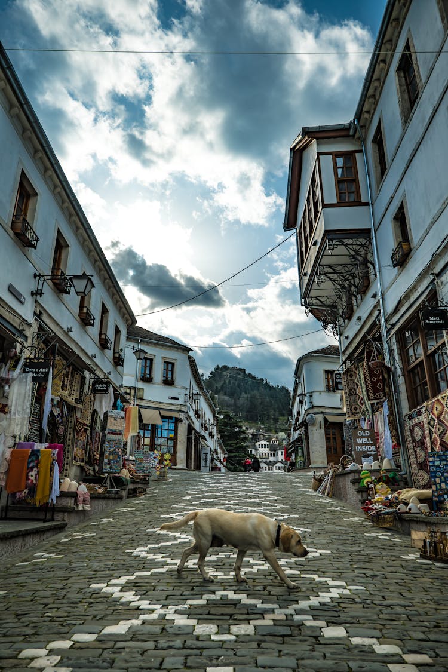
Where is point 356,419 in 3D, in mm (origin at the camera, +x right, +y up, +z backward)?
(4783, -3023, -16766)

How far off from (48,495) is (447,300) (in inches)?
355

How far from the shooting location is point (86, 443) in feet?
51.2

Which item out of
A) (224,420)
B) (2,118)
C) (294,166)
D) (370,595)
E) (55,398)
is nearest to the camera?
(370,595)

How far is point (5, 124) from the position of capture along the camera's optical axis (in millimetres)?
10312

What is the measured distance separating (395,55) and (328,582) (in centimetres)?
1352

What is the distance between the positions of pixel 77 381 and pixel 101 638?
37.7 ft

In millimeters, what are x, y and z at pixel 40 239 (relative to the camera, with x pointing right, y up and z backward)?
(-4845, 2561, -12273)

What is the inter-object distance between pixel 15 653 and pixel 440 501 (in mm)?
7780

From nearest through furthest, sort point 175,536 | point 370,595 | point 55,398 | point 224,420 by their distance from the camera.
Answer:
1. point 370,595
2. point 175,536
3. point 55,398
4. point 224,420

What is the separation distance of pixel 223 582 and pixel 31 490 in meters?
5.52

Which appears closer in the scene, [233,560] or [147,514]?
[233,560]

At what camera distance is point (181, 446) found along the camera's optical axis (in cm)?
3309

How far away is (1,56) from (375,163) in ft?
36.0

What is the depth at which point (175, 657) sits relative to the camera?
10.9 ft

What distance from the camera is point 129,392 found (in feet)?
104

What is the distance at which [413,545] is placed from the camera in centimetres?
757

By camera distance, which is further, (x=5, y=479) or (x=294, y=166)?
(x=294, y=166)

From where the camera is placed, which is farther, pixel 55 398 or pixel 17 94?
pixel 55 398

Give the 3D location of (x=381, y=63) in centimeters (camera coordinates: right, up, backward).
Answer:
(460, 796, -1352)

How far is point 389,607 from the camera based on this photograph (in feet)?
14.5

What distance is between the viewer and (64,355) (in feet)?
44.0

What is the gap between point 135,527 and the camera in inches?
367
